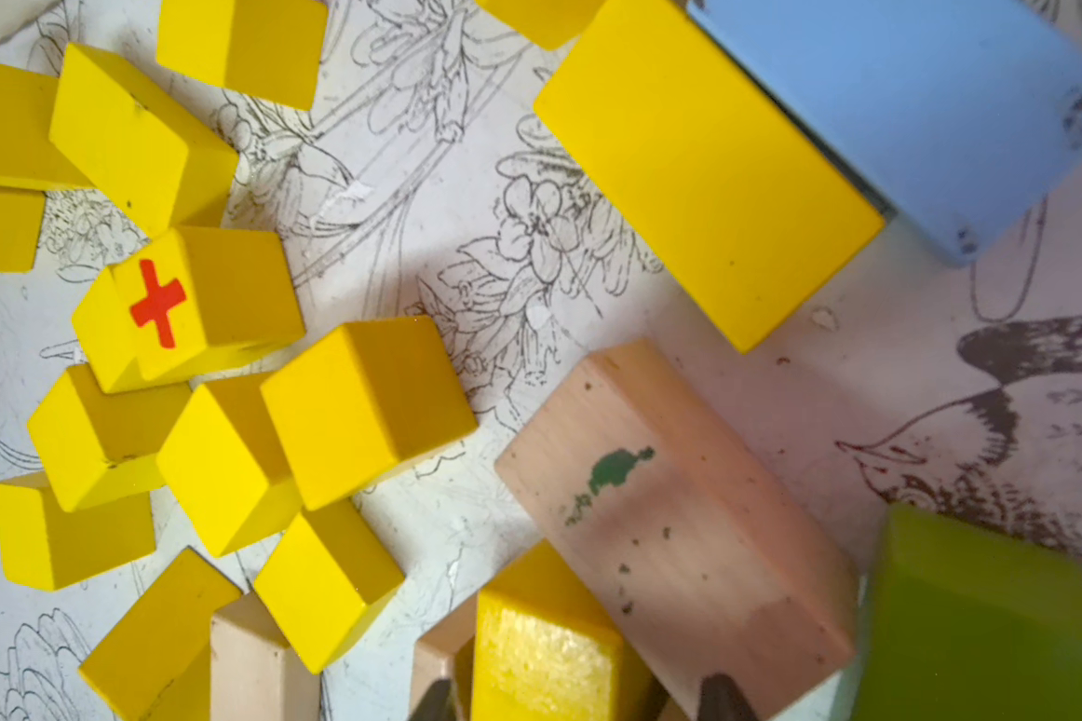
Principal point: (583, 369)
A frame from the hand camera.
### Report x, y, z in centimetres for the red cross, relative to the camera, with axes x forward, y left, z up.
(15.2, 10.0, 1.5)

